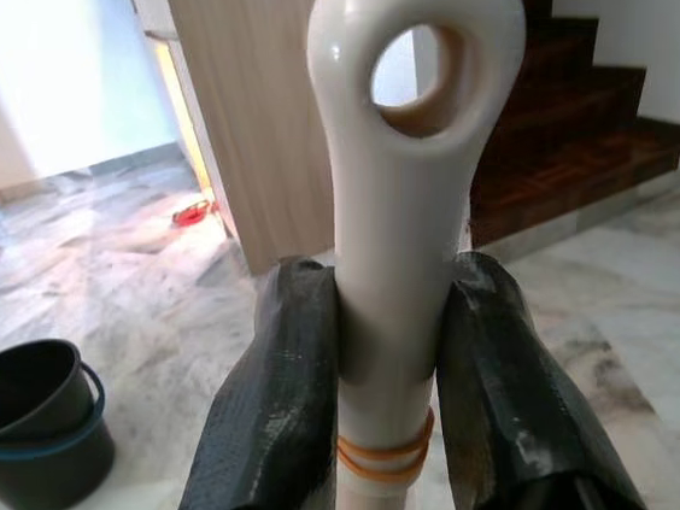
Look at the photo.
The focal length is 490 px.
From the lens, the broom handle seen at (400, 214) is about 0.068 m away.
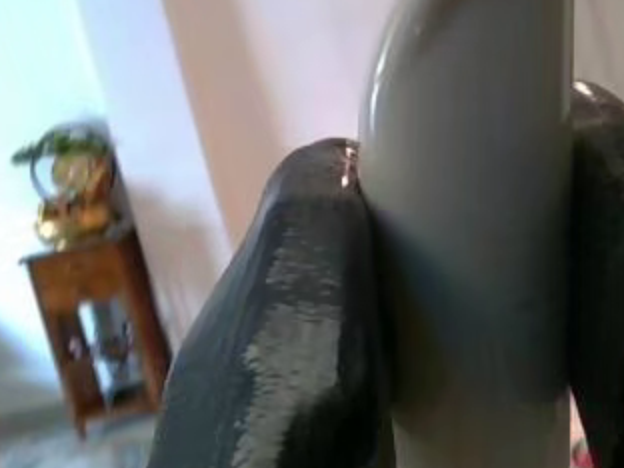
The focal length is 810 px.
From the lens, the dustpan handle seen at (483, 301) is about 0.077 m away.
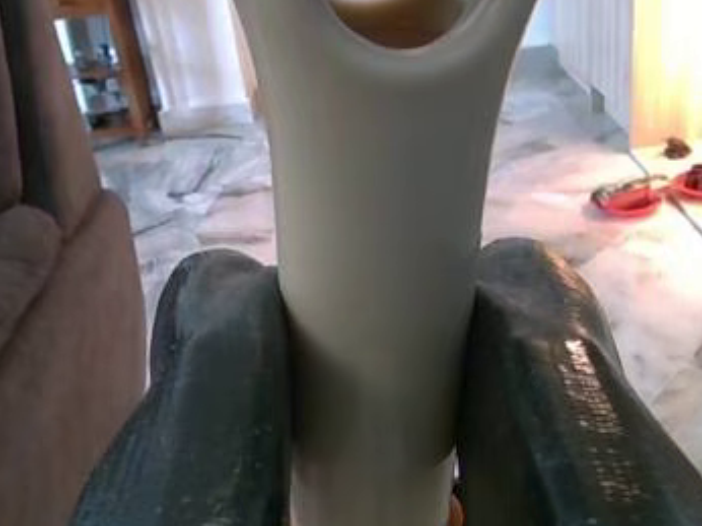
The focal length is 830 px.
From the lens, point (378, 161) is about 0.070 m away.
